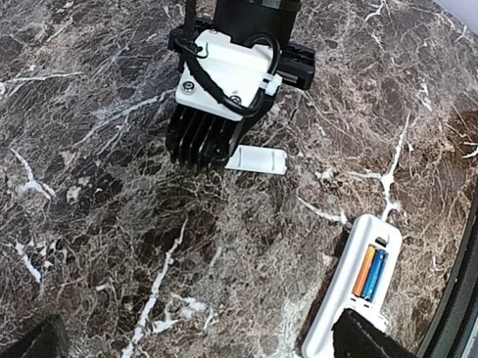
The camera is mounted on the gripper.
| the orange battery at x=362, y=277 lateral offset from the gripper axis (centimeters) | right: 13.0 |
| the blue battery at x=380, y=257 lateral offset from the gripper axis (centimeters) | right: 14.9 |
| the orange battery at x=362, y=277 along-axis offset from the jaw tips (centimeters) | 11.1 |
| remaining TCP advance to the blue battery at x=380, y=257 (centimeters) | 12.3 |
